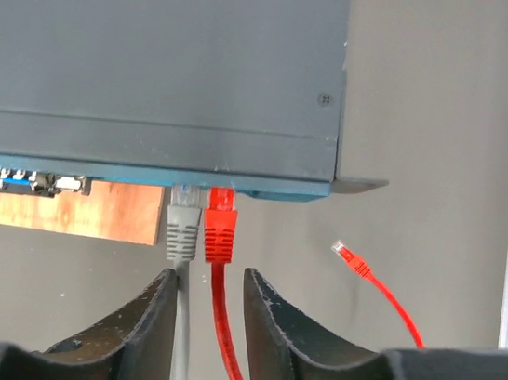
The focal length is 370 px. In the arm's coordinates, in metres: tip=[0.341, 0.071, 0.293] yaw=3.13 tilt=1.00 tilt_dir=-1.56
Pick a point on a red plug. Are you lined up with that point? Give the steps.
Red plug: pixel (220, 228)
Where the gripper would land if lowered vertically: (210, 275)
Gap right in the picture ≈ 0.004 m
Gap up in the picture ≈ 0.020 m
Picture right, in the arm's axes = (cos(yaw), sin(yaw)) = (cos(3.13), sin(3.13)) = (-1.000, 0.012)
Picture up, in the arm's axes = (-sin(yaw), cos(yaw)) = (-0.012, -1.000)
Move = gap right · picture right + gap up · picture up = 0.004 · (-1.000, 0.012) + 0.020 · (-0.012, -1.000) = (-0.004, -0.020) m
Goal = tip + move = (0.341, 0.071) + (-0.004, -0.020) = (0.337, 0.051) m
Length of the move = √((-0.004)² + (-0.020)²) = 0.02040 m
Lined up (within 0.02 m)? 0.02040 ≥ 0.02, so no
